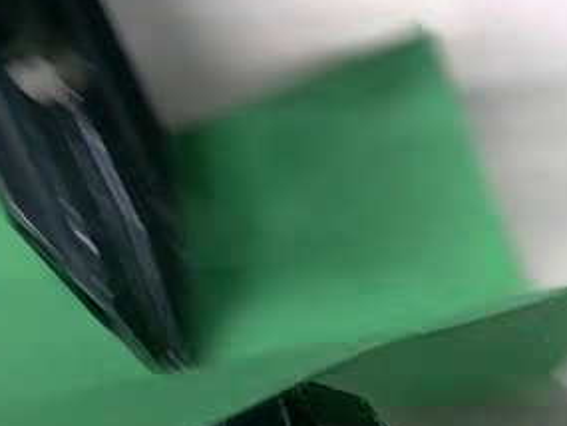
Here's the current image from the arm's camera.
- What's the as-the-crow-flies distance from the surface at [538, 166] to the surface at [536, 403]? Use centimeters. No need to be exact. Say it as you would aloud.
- Five centimetres.
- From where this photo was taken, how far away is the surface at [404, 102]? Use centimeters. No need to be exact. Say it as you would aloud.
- Seventeen centimetres.
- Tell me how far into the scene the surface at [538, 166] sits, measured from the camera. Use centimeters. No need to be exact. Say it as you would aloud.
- Sixteen centimetres.
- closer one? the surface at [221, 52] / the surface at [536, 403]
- The surface at [536, 403].
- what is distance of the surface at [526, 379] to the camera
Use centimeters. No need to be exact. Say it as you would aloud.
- Thirteen centimetres.
